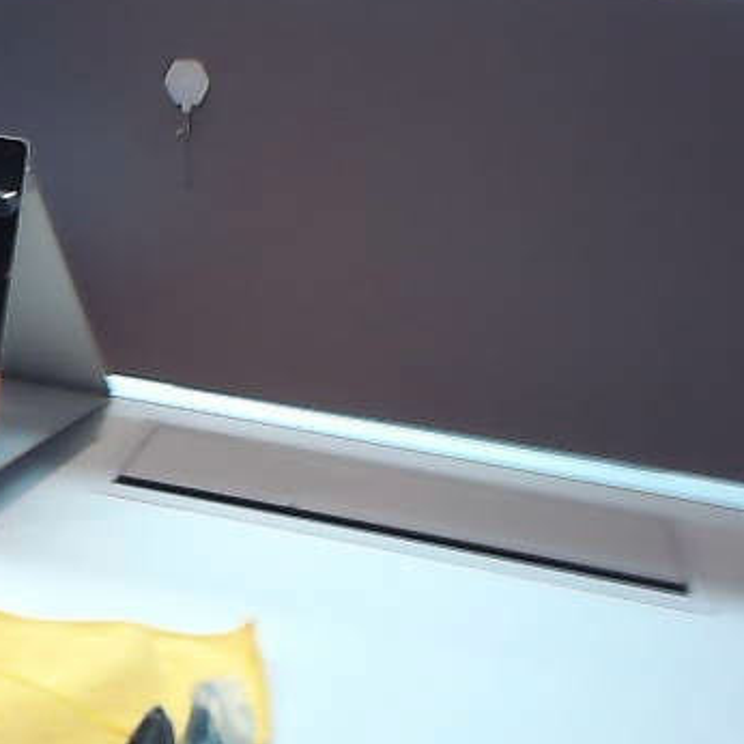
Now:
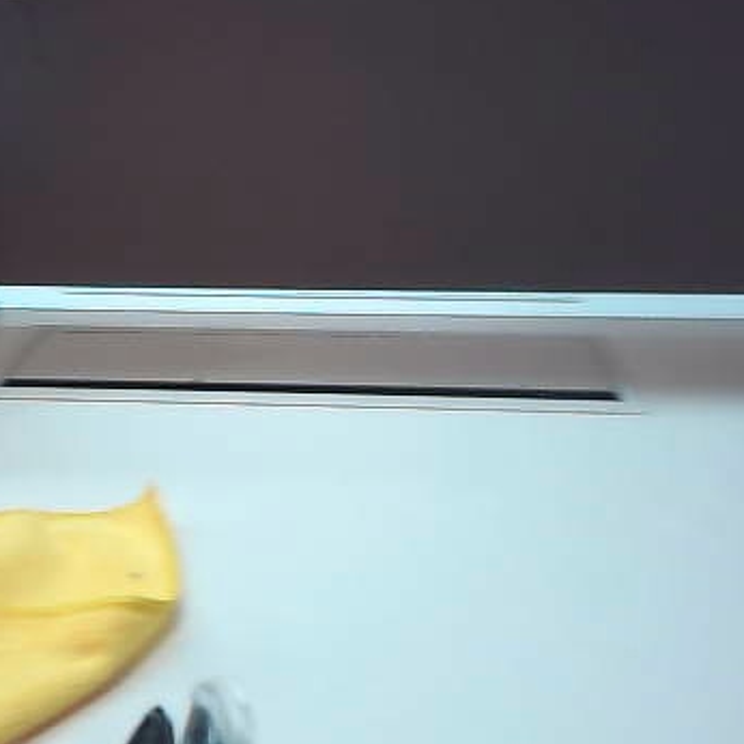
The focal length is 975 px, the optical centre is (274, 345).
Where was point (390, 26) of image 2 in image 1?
[518, 206]
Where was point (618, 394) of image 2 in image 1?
[688, 588]
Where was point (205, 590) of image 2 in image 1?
[289, 733]
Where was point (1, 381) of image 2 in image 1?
[115, 477]
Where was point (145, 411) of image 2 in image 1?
[243, 531]
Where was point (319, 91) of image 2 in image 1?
[442, 252]
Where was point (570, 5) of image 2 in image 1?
[691, 213]
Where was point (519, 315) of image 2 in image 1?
[600, 482]
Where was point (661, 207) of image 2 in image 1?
out of view
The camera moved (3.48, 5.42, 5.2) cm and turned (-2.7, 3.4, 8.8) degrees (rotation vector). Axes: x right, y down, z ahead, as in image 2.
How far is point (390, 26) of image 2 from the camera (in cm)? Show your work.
In image 1: (518, 206)
Lens distortion: small
Without the rotation = (518, 206) rotated by (2.7, -3.4, -8.8) degrees = (432, 130)
Disparity in y = 130 − 26 = 104 px
Pixels from centre = 130 − 345 = -215 px
Depth = (focal length × move down − pixels from centre × move ahead) ÷ disparity = (975 × 5.42 − (-215) × 5.2) ÷ 104 = (5284.5 − (-1118)) ÷ 104 = 6402.5 ÷ 104 = 61.6 cm
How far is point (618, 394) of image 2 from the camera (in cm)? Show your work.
In image 1: (688, 588)
Lens distortion: small
Without the rotation = (688, 588) rotated by (2.7, -3.4, -8.8) degrees = (646, 475)
Disparity in y = 475 − 394 = 81 px
Pixels from centre = 475 − 345 = 130 px
Depth = (focal length × move down − pixels from centre × move ahead) ÷ disparity = (975 × 5.42 − 130 × 5.2) ÷ 81 = (5284.5 − 676) ÷ 81 = 4608.5 ÷ 81 = 56.9 cm
